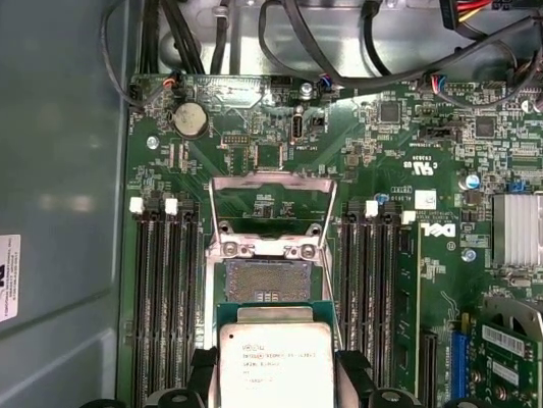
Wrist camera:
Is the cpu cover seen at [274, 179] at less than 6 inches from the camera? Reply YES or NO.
NO
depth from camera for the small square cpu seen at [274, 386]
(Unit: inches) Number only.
5.4
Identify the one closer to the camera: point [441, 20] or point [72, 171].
point [72, 171]
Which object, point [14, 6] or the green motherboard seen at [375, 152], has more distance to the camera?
green motherboard seen at [375, 152]
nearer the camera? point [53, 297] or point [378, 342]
point [53, 297]
